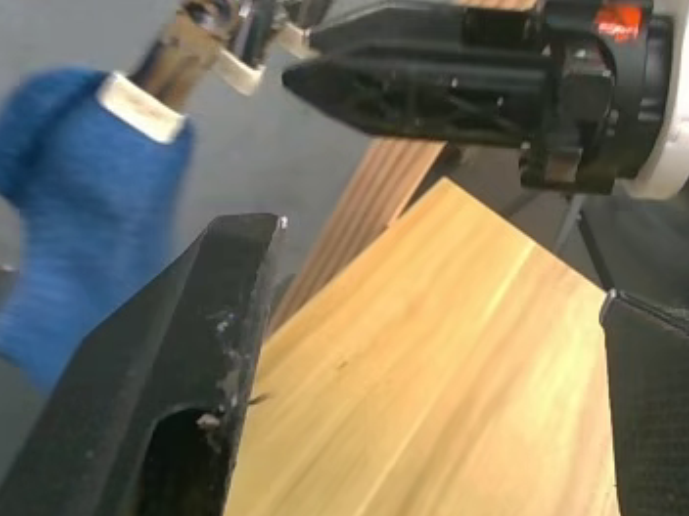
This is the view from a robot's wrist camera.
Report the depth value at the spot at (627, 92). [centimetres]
That's 20 centimetres.
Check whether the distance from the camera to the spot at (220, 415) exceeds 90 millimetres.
no
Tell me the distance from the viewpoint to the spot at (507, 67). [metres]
0.20 metres, roughly.
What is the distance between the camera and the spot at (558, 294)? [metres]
It's 0.59 metres away.
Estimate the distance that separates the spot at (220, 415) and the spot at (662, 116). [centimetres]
Looks like 17 centimetres.
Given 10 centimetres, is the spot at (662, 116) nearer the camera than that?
no
